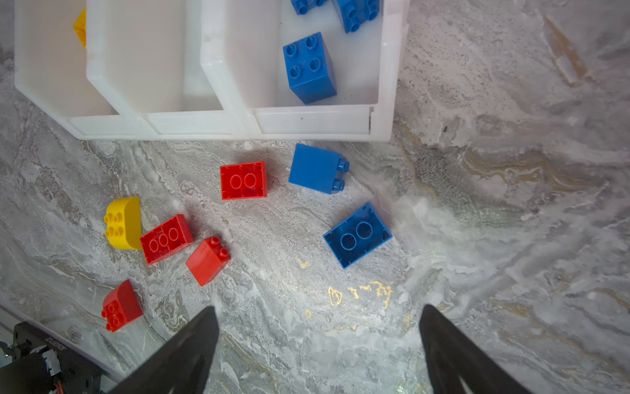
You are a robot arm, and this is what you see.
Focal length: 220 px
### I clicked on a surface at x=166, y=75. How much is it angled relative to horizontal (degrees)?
83

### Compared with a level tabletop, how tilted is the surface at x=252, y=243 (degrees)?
0

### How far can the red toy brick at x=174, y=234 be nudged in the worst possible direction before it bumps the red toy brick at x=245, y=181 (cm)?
5.5

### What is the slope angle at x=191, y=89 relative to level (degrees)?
1

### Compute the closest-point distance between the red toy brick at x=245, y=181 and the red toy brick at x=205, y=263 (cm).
4.7

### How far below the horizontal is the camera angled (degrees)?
72

